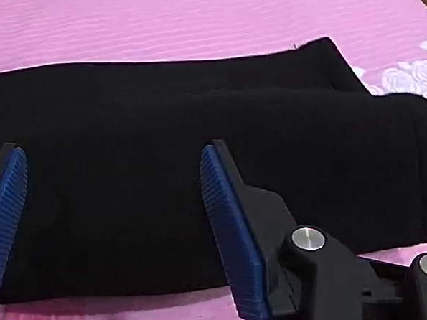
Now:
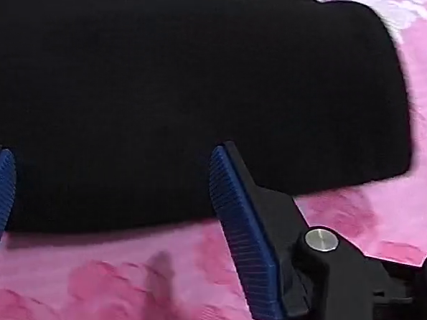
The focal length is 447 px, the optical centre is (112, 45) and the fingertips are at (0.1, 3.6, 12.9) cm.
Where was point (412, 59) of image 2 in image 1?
out of view
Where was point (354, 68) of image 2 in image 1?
[398, 151]
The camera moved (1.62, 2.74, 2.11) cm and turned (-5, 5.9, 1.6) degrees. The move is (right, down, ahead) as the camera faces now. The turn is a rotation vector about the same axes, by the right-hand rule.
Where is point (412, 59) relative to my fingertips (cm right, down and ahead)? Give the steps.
In image 1: out of view, so can't triangulate
Estimated depth: about 19.7 cm
Right of the camera: about 15.8 cm
Down from the camera: about 0.7 cm
Offset = (right, down, depth) - fingertips = (15.8, 0.7, 19.7) - (0.1, 3.6, 12.9) = (15.7, -2.9, 6.8) cm
Between the fingers? no
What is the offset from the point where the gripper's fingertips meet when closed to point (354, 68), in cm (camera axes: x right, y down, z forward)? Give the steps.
In image 1: (398, 151)
Lens distortion: too large to triangulate
Estimated depth: about 15.9 cm
Right of the camera: about 9.6 cm
Down from the camera: about 0.9 cm
Offset = (right, down, depth) - fingertips = (9.6, 0.9, 15.9) - (0.1, 3.6, 12.9) = (9.5, -2.7, 3.0) cm
Between the fingers? no
